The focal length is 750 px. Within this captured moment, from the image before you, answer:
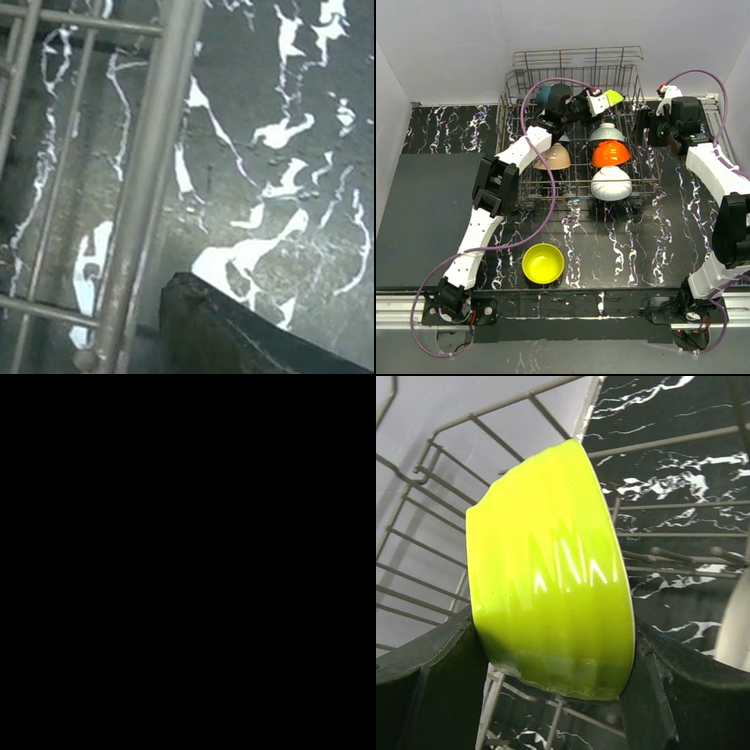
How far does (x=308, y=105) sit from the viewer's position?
310 millimetres

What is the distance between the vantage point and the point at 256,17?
31.3 cm

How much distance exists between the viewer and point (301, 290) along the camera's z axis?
302 mm

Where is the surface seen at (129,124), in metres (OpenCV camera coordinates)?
(-0.024, -0.025, 0.307)

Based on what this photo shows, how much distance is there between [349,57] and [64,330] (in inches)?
6.08

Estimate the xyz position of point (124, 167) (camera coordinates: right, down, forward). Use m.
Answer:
(-0.026, -0.008, 0.305)

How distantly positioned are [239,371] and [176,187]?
202 mm

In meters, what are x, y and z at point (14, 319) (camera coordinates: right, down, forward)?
(-0.070, 0.054, 0.297)

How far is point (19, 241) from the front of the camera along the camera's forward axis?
0.300 meters

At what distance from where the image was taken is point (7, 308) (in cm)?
29.7

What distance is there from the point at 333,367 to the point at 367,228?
8.31 inches

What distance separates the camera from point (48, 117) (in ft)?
1.006

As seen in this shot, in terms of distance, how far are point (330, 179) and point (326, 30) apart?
0.193 ft

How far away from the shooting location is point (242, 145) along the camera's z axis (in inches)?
12.09

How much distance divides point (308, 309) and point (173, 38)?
13.1 centimetres

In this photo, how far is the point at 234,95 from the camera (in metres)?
0.309

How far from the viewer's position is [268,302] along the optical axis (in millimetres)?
301

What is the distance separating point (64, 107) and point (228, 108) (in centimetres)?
6.6
